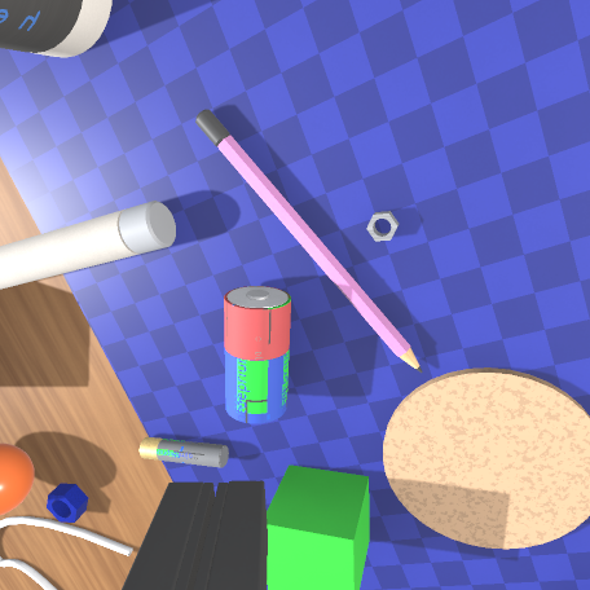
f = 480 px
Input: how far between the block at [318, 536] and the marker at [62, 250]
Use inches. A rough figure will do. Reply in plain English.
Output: From the block at [318, 536] to the marker at [62, 250] it is 6 in.
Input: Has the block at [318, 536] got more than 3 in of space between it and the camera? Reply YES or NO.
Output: YES
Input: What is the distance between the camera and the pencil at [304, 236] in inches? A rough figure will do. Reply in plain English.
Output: The range from the camera to the pencil at [304, 236] is 7 in.
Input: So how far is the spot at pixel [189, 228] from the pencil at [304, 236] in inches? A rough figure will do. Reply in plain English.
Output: A straight line from the spot at pixel [189, 228] to the pencil at [304, 236] would be 2 in long.
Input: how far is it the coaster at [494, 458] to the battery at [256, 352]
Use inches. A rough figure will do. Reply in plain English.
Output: The actual distance between the coaster at [494, 458] and the battery at [256, 352] is close to 4 in.
